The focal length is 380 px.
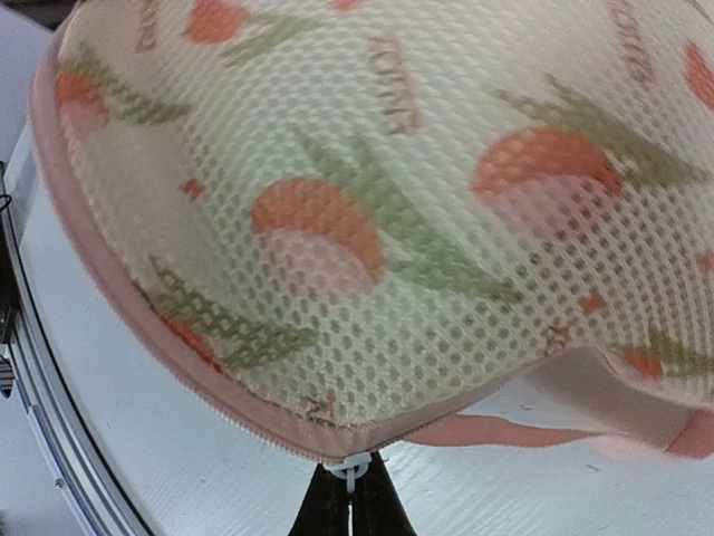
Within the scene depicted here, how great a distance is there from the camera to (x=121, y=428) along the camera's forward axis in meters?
0.230

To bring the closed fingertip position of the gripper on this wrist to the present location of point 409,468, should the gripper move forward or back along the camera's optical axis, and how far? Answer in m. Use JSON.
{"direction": "forward", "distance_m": 0.057}

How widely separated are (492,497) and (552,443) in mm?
35

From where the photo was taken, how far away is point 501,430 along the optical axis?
0.138m

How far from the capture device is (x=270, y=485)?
0.581ft

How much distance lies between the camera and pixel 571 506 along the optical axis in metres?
0.122

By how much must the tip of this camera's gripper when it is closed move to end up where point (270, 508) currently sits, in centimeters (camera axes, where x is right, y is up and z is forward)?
(-4.3, -7.8, 8.2)

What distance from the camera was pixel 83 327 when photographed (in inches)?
10.16

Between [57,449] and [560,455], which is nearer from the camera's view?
[560,455]

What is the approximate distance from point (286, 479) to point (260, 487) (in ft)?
0.063

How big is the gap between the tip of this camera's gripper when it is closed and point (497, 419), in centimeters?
7.5

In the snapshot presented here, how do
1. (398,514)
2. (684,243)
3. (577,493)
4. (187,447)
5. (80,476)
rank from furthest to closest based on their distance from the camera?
(80,476), (187,447), (577,493), (684,243), (398,514)

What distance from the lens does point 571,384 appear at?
121mm

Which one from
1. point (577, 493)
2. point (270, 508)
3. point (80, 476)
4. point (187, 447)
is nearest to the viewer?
point (577, 493)

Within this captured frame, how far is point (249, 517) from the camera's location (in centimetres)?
18.1

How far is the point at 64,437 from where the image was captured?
24.9 cm

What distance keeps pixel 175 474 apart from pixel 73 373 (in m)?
0.146

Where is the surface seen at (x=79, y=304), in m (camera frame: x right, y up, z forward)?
(-0.223, -0.029, 0.263)

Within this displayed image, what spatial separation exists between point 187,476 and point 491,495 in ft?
0.578

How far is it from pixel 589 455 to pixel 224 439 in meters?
0.181

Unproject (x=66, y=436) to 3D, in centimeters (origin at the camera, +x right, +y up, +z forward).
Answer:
(-24.5, -14.4, 24.7)

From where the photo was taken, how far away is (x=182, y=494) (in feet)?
0.662

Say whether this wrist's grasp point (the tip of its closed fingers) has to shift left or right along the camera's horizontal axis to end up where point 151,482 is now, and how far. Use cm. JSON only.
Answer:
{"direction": "left", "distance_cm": 13.9}

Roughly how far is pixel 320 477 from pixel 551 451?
4.21 inches

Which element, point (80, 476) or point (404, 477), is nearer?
point (404, 477)

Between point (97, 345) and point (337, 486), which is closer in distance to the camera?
point (337, 486)

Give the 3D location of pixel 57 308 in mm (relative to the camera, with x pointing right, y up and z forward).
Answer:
(-269, -36, 282)
